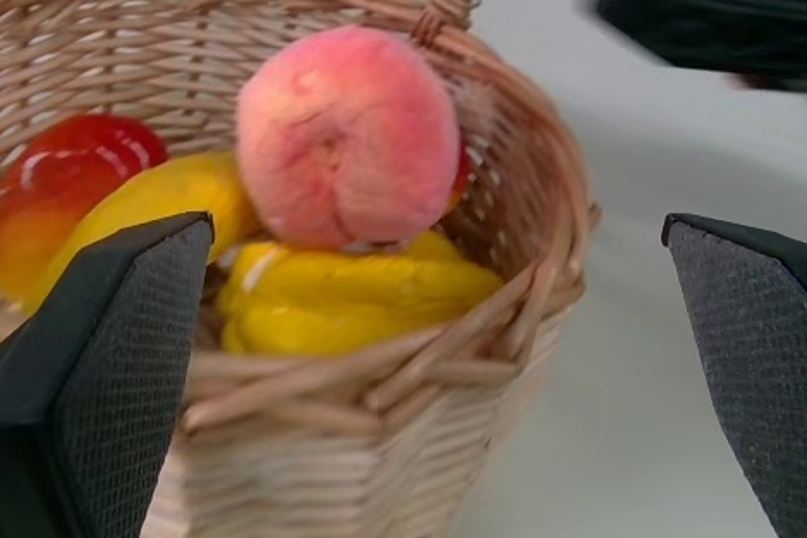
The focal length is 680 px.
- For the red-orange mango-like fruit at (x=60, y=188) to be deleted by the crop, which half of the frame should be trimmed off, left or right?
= left
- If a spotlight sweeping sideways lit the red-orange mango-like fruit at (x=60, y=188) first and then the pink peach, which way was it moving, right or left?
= right
